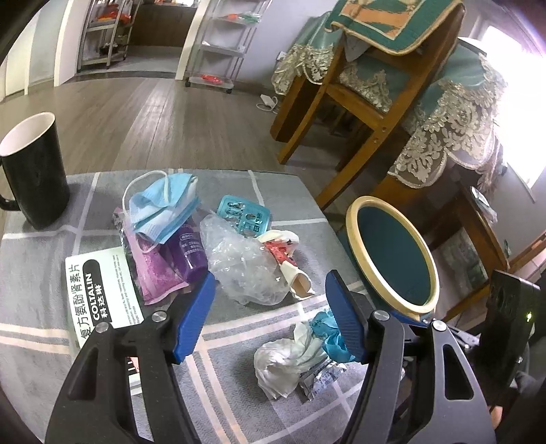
Which has the larger distance to the camera, the spot at pixel <202, 385> or the spot at pixel <334, 381>?
Answer:
The spot at pixel <334, 381>.
Which has the larger distance to the camera, the spot at pixel <114, 307> or the spot at pixel <436, 181>?
Answer:
The spot at pixel <436, 181>.
Which has the larger distance to the camera, the spot at pixel <407, 197> or the spot at pixel <183, 230>?
Answer:
The spot at pixel <407, 197>.
Where along the depth axis is the spot at pixel <407, 315>, counting from the camera?
Answer:
24.3 centimetres.
What's the distance between the spot at pixel <334, 381> and the spot at pixel <407, 197>?
Answer:
44.9 centimetres.
Compute the norm of the vector from the spot at pixel <436, 181> to the spot at pixel <183, 230>.
Answer:
51.3 centimetres.
